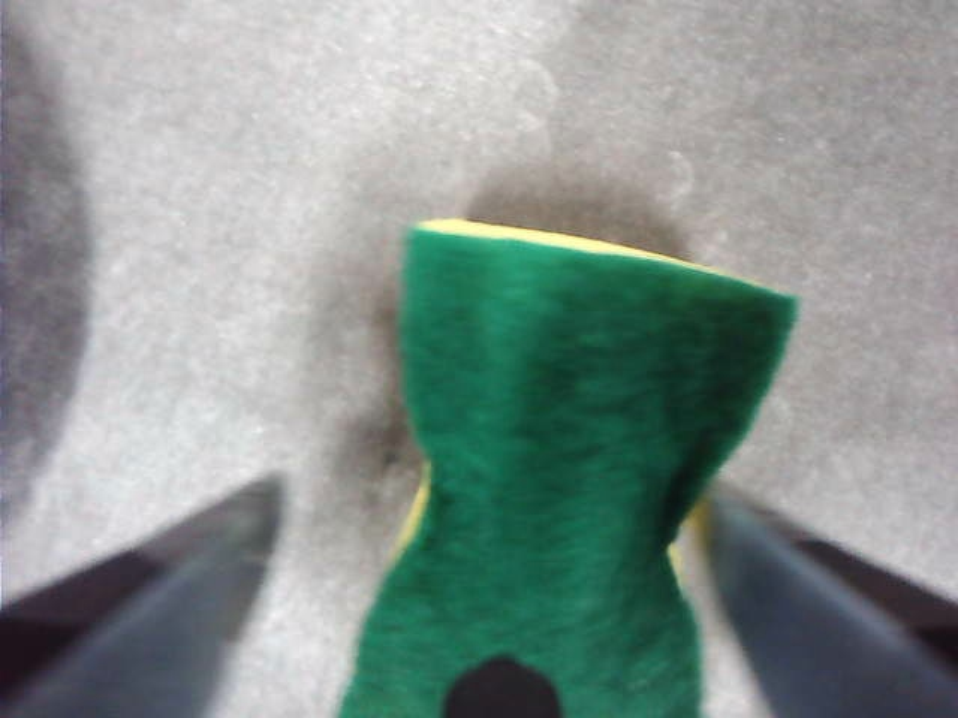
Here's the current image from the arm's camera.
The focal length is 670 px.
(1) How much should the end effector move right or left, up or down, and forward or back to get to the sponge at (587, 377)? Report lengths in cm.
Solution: The sponge at (587, 377) is 1.6 cm right, 2.9 cm up and 1.2 cm back.
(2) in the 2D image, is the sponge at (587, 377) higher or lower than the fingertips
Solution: The sponge at (587, 377) is higher in the 2D image.
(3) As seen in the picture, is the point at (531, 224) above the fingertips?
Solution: Yes.
